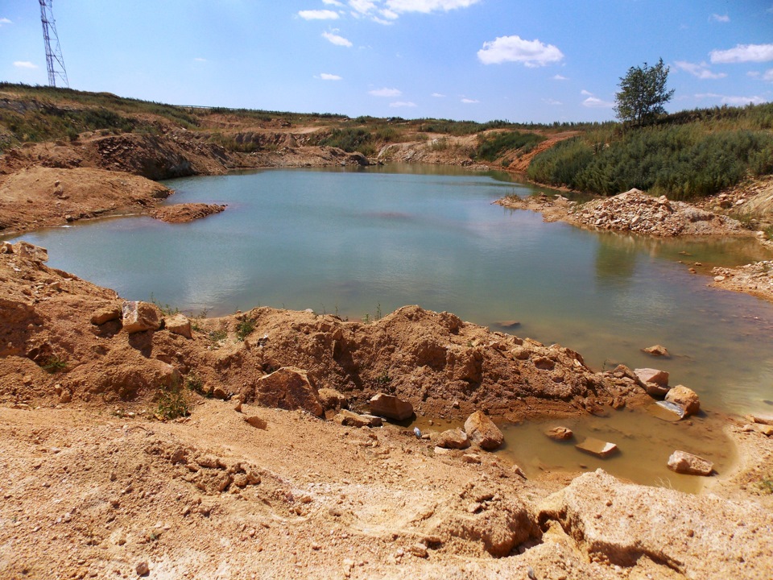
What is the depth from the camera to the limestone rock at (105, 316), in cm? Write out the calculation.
Opposite edges: (90, 320), (120, 309)
Actual size across the line of sight ≈ 41.2 cm
Size in pixels = √((120 − 90)² + (320 − 309)²) = 32 px
Focal length ≈ 480 px
Distance from the camera = focal length × actual size / size in pixels = 480 × 41.2 / 32 = 618.0 cm
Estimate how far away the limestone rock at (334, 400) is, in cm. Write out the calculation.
Opposite edges: (319, 398), (346, 398)
Actual size across the line of sight ≈ 34.8 cm
Size in pixels = 346 − 319 = 27 px
Distance from the camera = focal length × actual size / size in pixels = 480 × 34.8 / 27 = 618.7 cm
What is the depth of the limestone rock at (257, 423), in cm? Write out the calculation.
Opposite edges: (244, 418), (267, 426)
Actual size across the line of sight ≈ 25.8 cm
Size in pixels = √((267 − 244)² + (426 − 418)²) = 24 px
Distance from the camera = focal length × actual size / size in pixels = 480 × 25.8 / 24 = 516.0 cm
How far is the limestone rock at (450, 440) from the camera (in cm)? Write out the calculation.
Opposite edges: (434, 440), (470, 442)
Actual size across the line of sight ≈ 41.8 cm
Size in pixels = √((470 − 434)² + (442 − 440)²) = 36 px
Distance from the camera = focal length × actual size / size in pixels = 480 × 41.8 / 36 = 557.3 cm
